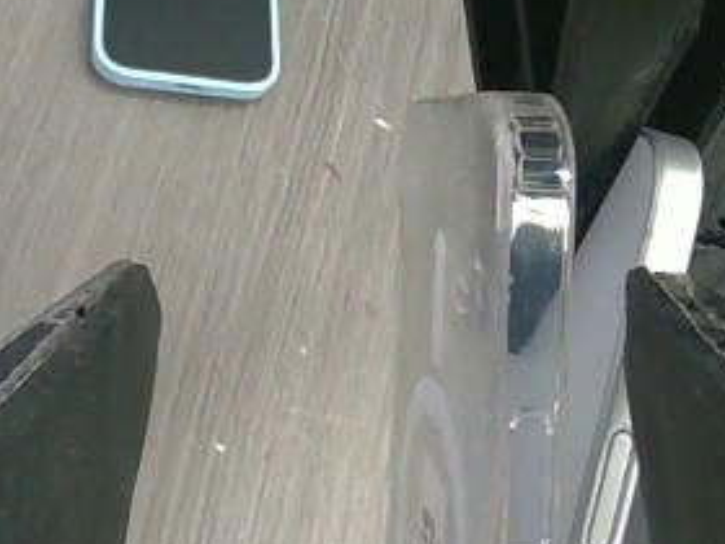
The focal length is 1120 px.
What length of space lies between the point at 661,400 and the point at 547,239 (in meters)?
0.037

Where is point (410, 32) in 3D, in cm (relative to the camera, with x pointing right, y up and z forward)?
(2.3, 11.2, 51.5)

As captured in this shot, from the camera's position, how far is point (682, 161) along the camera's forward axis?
0.158 m

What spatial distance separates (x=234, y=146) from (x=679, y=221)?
324 mm

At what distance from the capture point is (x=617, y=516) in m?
0.157

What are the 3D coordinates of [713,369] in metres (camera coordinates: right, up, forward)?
(0.034, -0.009, 0.107)

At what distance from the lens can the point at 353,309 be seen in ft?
1.498

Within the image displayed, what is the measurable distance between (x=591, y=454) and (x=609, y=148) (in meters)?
0.044

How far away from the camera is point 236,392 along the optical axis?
426 millimetres

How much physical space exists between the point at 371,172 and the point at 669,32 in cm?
33.3

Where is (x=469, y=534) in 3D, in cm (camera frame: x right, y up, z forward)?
(1.6, -3.7, 16.4)

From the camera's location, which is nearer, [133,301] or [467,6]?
[133,301]

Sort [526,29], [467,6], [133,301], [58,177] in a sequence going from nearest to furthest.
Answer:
[133,301], [526,29], [467,6], [58,177]

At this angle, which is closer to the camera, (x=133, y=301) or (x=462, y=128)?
(x=133, y=301)

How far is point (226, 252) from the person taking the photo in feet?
1.459

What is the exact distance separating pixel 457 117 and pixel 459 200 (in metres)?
0.014

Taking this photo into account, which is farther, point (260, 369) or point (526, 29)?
point (260, 369)

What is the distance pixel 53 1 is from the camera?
0.458 m

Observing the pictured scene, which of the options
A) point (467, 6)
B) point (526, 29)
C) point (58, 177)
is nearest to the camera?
point (526, 29)

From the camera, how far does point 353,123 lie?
1.595 ft

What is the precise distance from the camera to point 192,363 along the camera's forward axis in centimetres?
42.4

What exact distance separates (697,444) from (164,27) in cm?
38.2

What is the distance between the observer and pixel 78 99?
1.464 feet
